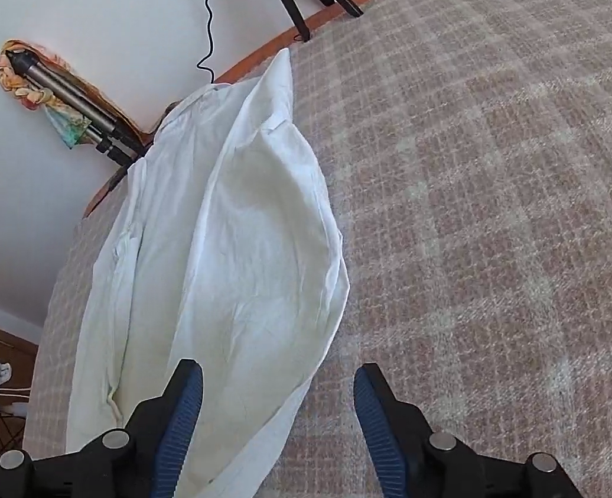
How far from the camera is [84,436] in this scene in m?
0.259

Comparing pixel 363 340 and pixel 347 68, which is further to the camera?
pixel 347 68

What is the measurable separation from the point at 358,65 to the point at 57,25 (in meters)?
0.482

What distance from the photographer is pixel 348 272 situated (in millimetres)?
194

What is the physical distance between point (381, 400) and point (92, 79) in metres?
0.643

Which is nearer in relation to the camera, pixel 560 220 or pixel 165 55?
pixel 560 220

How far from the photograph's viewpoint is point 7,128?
538 millimetres

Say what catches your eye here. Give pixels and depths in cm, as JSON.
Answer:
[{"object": "bed cover", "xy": [538, 259], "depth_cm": 13.6}]

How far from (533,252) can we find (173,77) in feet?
1.856

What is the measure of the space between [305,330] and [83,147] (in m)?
0.670

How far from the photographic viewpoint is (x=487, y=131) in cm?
18.2

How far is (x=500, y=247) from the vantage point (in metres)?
0.149

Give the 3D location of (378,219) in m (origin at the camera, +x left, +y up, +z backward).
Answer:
(-0.041, 0.017, -0.200)

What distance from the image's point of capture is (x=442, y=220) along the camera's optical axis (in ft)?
0.574

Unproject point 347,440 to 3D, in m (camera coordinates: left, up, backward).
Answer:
(-0.020, -0.086, -0.148)

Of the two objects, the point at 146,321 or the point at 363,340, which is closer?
the point at 363,340

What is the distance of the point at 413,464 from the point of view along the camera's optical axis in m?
0.069

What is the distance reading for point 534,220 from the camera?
0.144m
